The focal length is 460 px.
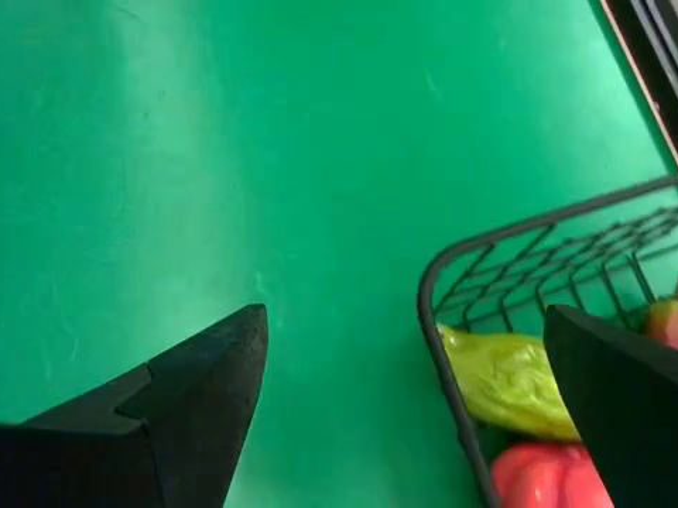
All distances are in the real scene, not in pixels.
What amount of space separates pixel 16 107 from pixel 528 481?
34.8 cm

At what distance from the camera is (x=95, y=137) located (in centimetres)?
28.9

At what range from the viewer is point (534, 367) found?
21.8 cm

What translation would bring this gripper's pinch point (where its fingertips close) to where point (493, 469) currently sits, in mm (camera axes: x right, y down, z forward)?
(59, 90, 118)

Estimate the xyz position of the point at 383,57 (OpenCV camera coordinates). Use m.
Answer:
(0.032, -0.138, 0.321)

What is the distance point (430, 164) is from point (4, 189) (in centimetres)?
25.3

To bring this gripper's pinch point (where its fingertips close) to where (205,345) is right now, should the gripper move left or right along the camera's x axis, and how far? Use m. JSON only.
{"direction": "left", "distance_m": 0.043}

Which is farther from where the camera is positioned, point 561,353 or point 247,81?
point 247,81

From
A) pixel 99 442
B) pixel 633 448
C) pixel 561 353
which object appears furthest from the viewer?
pixel 561 353

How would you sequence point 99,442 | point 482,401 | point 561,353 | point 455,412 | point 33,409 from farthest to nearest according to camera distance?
point 33,409
point 482,401
point 455,412
point 561,353
point 99,442

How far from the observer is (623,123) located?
323 mm

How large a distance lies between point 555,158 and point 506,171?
4.0 cm

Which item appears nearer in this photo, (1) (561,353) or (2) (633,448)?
(2) (633,448)

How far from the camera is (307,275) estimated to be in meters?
0.276

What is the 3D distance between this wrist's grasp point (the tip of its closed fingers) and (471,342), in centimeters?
13.4

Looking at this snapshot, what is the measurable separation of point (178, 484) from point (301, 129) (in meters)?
0.259

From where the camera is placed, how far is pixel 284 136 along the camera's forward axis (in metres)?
0.299

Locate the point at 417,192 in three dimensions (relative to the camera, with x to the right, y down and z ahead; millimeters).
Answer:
(51, -40, 296)

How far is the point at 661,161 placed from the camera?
0.318 metres

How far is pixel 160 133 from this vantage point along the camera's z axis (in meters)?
0.292

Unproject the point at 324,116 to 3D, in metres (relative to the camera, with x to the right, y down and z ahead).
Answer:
(-0.009, -0.091, 0.305)

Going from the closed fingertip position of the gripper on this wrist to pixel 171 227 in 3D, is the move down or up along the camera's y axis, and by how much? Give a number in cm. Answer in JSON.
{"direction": "up", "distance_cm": 3.3}

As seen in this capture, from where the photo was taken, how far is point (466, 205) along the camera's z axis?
296mm

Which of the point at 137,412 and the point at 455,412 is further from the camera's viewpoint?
the point at 455,412

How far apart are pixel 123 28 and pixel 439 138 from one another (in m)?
0.220

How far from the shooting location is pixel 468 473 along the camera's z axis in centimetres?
25.4

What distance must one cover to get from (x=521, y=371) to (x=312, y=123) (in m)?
0.197
